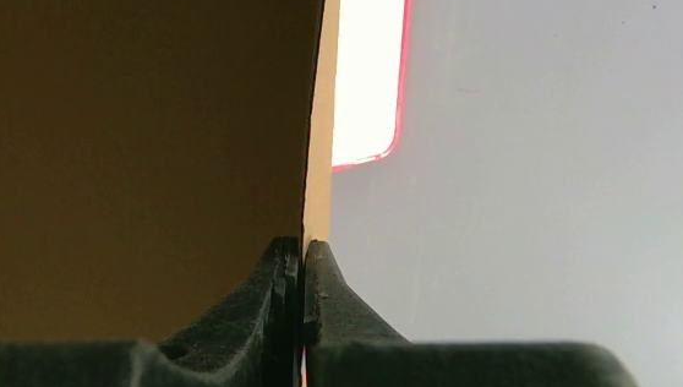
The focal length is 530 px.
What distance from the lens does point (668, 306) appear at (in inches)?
24.25

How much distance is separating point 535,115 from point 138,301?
473 mm

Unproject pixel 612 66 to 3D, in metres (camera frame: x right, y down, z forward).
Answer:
(0.270, -0.127, 0.533)

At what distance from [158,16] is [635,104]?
0.516 meters

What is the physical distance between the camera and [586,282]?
2.015 ft

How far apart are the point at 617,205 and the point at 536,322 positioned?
0.543 ft

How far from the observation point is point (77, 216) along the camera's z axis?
0.190m

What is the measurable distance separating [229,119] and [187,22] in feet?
0.116

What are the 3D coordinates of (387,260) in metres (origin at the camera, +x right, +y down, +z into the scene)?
(0.053, 0.078, 0.631)

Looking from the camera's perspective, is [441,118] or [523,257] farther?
[523,257]

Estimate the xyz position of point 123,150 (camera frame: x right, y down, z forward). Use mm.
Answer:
(-78, -16, 185)

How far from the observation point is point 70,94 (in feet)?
0.596

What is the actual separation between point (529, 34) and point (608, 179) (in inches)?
6.98

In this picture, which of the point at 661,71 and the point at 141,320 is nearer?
the point at 141,320

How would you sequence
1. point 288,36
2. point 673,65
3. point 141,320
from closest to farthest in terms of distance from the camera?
point 288,36 < point 141,320 < point 673,65

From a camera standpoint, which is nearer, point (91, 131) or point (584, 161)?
point (91, 131)

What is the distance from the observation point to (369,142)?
1.785ft

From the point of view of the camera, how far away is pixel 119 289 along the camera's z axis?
0.636ft

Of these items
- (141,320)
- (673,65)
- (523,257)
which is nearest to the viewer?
(141,320)

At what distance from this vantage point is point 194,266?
19.1 cm

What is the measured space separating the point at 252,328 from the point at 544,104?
53.3 centimetres

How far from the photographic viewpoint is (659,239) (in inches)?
23.20

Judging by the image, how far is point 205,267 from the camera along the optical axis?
0.190 m
